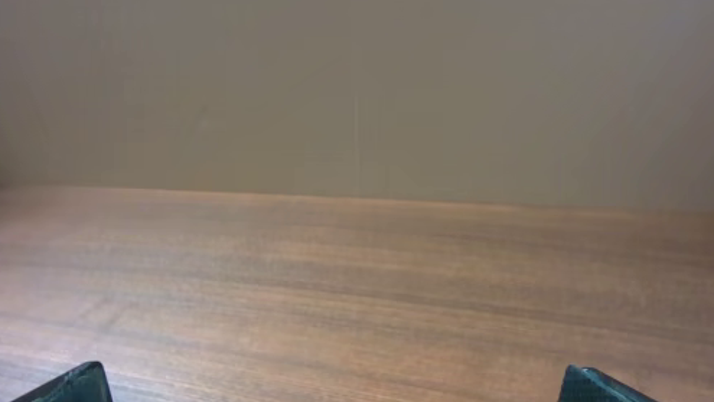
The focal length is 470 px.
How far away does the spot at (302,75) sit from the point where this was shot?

~61 centimetres

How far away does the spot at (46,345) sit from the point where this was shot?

~41 centimetres

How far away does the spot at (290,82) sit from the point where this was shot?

~62 centimetres

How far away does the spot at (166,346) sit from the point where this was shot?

~40 centimetres

